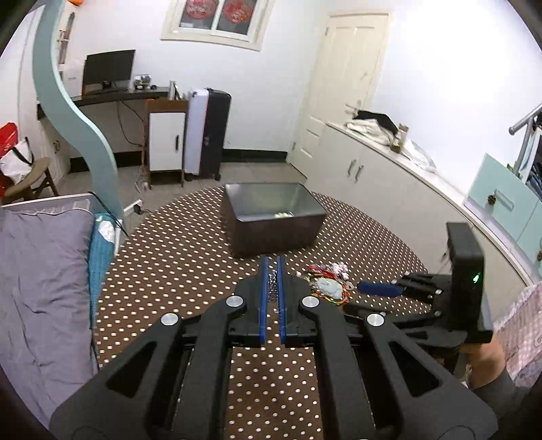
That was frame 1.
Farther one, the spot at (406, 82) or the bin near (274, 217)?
Between the spot at (406, 82) and the bin near (274, 217), the object deeper in the scene is the spot at (406, 82).
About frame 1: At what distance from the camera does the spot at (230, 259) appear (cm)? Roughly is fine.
The z-distance from the camera to the spot at (230, 259) is 28 cm.
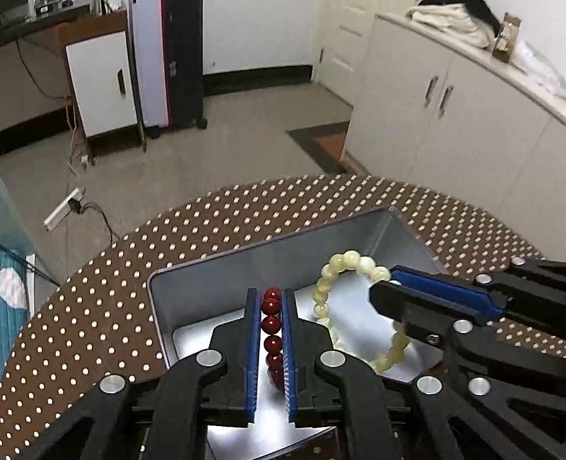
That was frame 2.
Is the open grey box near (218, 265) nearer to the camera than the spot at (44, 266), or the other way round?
Comparing how far the spot at (44, 266) and the open grey box near (218, 265) are from the camera, the nearer is the open grey box near (218, 265).
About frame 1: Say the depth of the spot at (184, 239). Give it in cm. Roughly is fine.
The camera is separated from the spot at (184, 239) by 29 cm.
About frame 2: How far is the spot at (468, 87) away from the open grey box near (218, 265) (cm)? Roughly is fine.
The open grey box near (218, 265) lies at a distance from the spot at (468, 87) of about 100 cm.
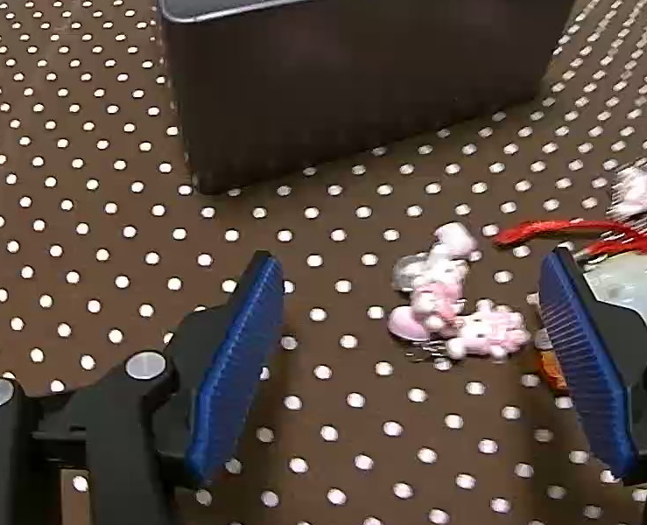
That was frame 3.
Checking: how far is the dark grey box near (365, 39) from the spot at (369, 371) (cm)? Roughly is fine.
A straight line from the dark grey box near (365, 39) to the spot at (369, 371) would be 9 cm long.
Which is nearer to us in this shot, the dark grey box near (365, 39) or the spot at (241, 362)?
Looking at the dark grey box near (365, 39) and the spot at (241, 362), what sits nearer the lens is the spot at (241, 362).
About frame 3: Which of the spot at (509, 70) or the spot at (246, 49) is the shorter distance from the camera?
Checking the spot at (509, 70) against the spot at (246, 49), the one with less depth is the spot at (246, 49).
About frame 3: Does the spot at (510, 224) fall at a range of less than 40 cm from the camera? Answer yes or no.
yes
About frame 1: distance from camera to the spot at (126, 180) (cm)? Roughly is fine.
The spot at (126, 180) has a depth from the camera of 152 cm.
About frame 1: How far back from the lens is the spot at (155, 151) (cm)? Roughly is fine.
The range from the camera to the spot at (155, 151) is 137 cm.
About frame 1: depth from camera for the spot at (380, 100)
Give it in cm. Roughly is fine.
The spot at (380, 100) is at a depth of 139 cm.
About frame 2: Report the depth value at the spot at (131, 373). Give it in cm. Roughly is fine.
In camera coordinates, the spot at (131, 373) has a depth of 16 cm.
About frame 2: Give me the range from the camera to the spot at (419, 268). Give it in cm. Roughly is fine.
The camera is separated from the spot at (419, 268) by 17 cm.
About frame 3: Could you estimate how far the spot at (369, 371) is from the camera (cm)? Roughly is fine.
Seen from the camera, the spot at (369, 371) lies at a depth of 15 cm.
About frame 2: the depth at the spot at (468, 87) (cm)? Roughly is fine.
In camera coordinates, the spot at (468, 87) has a depth of 79 cm.
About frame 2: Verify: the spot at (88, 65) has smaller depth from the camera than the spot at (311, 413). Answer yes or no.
no
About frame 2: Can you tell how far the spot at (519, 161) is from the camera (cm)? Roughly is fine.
The depth of the spot at (519, 161) is 72 cm.
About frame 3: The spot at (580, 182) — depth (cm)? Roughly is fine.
From the lens, the spot at (580, 182) is about 18 cm away.
